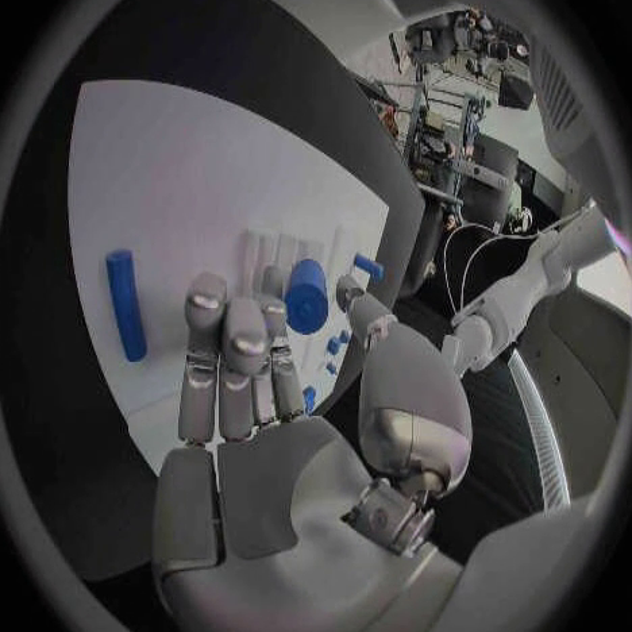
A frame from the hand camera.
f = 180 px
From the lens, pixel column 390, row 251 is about 40.0 cm away.
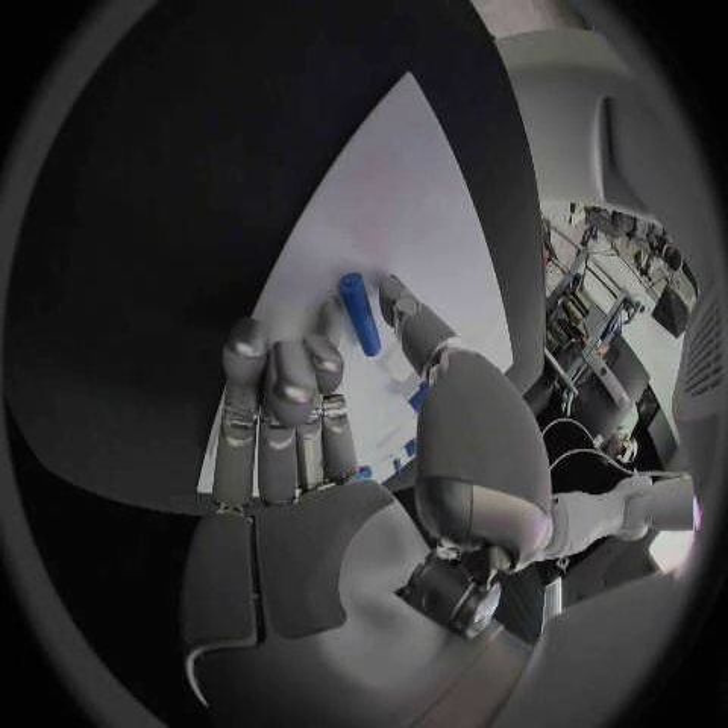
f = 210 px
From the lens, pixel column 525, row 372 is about 39.8 cm away.
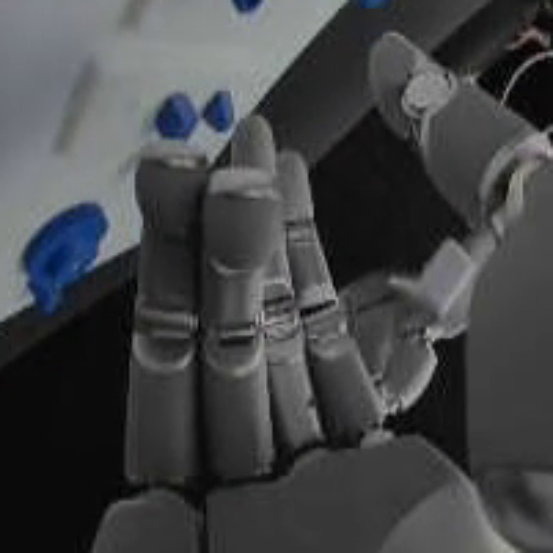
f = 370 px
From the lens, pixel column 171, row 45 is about 16.3 cm away.
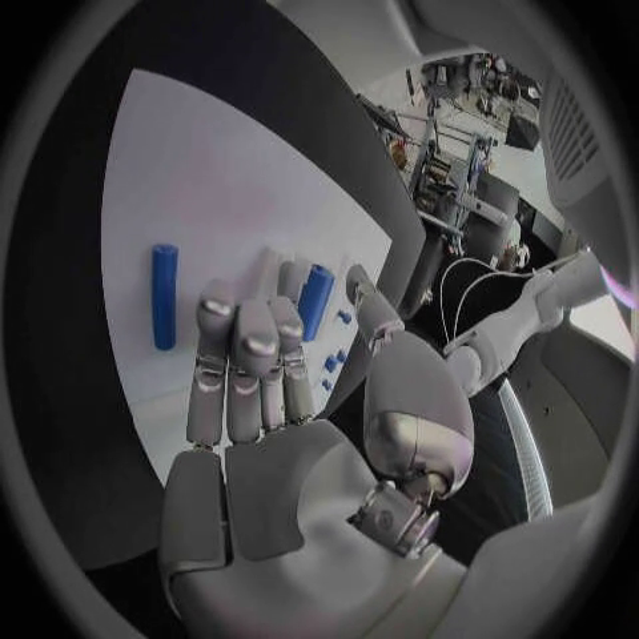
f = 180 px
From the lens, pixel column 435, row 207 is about 102.9 cm away.
